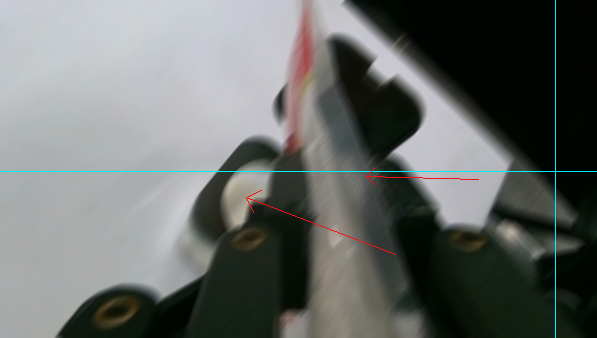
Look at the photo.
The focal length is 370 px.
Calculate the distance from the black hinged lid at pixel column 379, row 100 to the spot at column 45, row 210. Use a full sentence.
From the black hinged lid at pixel column 379, row 100 to the spot at column 45, row 210 it is 8.9 in.
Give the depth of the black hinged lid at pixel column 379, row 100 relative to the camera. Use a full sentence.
Relative to the camera, the black hinged lid at pixel column 379, row 100 sits at a depth of 7.8 in.
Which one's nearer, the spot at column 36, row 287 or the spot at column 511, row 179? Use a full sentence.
Of the spot at column 36, row 287 and the spot at column 511, row 179, the shallower in depth is the spot at column 36, row 287.
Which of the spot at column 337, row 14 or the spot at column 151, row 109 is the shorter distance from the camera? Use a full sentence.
Between the spot at column 337, row 14 and the spot at column 151, row 109, the lens is nearest to the spot at column 151, row 109.
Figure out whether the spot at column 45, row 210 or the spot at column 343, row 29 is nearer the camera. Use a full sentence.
Between the spot at column 343, row 29 and the spot at column 45, row 210, the one that comes first in depth is the spot at column 45, row 210.
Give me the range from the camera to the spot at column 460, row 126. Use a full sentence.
By my estimate, the spot at column 460, row 126 is 17.8 in from the camera.
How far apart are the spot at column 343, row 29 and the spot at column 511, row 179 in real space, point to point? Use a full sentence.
The distance from the spot at column 343, row 29 to the spot at column 511, row 179 is 50.7 in.
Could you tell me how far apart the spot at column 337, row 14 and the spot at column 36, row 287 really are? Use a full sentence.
A straight line from the spot at column 337, row 14 to the spot at column 36, row 287 would be 15.3 in long.
